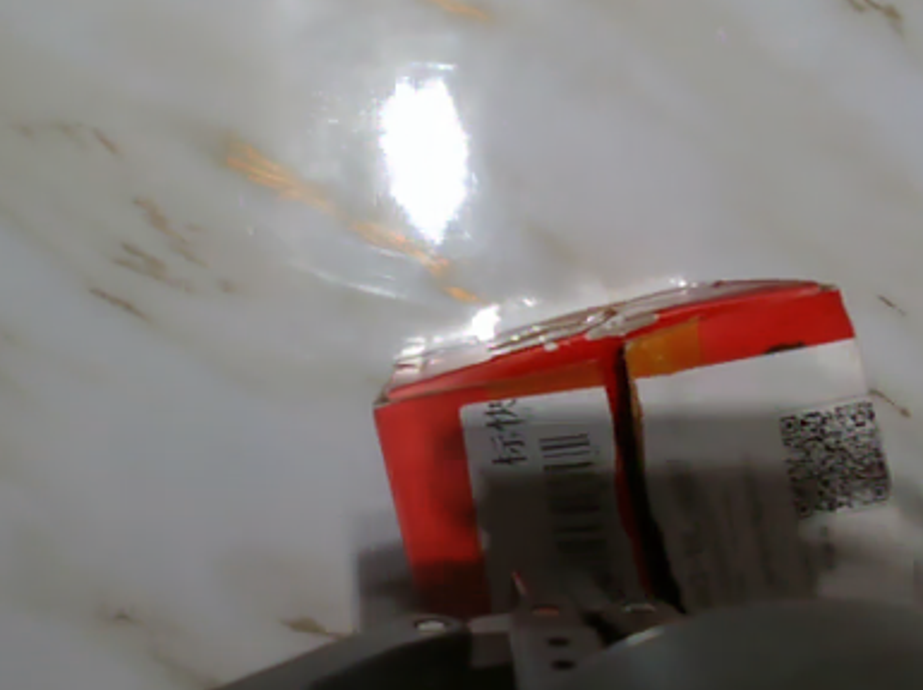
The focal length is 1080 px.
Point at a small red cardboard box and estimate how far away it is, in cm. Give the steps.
Location: (636, 444)
Edge pixels: (387, 465), (877, 436)
Span in the image = √((877 − 387)² + (465 − 436)²) = 491 px
True span ≈ 12.3 cm
Distance from the camera = focal length × true span / span in the image = 1080 × 12.3 / 491 = 27.1 cm
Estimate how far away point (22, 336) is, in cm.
42.9
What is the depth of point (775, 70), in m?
0.408
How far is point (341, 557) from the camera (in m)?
0.427
